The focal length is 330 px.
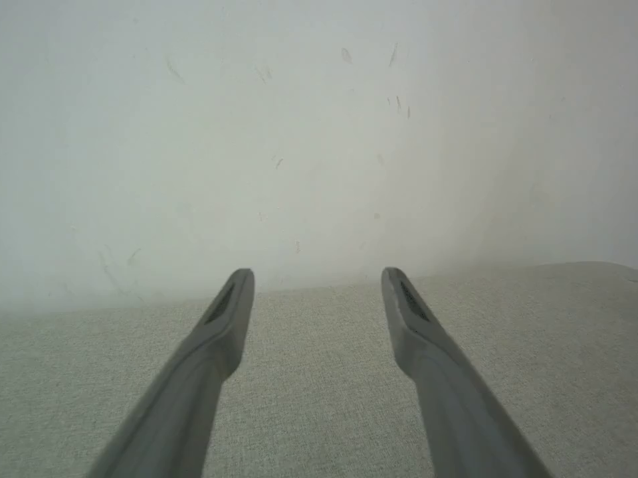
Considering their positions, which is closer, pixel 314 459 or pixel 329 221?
pixel 314 459

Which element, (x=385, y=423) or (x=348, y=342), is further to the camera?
(x=348, y=342)

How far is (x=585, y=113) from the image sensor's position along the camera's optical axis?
51.5cm

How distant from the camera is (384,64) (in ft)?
1.307

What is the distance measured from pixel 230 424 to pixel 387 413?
0.327 ft

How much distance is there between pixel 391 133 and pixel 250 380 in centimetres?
35.5

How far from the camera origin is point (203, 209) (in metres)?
0.431

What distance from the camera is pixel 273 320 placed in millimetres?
306

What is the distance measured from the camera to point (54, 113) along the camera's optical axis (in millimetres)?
340

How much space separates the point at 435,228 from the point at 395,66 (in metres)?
0.265

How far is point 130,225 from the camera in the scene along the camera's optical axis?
417 millimetres

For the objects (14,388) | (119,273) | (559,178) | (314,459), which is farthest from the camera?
(559,178)

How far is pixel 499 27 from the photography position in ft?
1.349

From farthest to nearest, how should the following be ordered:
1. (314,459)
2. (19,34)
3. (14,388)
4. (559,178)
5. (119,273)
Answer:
(559,178) → (119,273) → (19,34) → (14,388) → (314,459)

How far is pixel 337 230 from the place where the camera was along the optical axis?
49.6 cm

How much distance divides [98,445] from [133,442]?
0.627 ft

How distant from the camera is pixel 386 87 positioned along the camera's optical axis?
0.413m

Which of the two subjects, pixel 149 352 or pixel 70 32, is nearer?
pixel 149 352

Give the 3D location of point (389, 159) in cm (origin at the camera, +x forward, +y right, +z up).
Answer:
(46.2, 10.0, 11.5)

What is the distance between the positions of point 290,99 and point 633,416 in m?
0.426

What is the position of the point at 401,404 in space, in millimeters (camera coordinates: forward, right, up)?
(218, 55, -111)

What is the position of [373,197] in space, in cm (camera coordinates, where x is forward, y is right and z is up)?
(48.5, 8.1, 6.2)

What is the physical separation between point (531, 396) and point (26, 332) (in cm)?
42.2
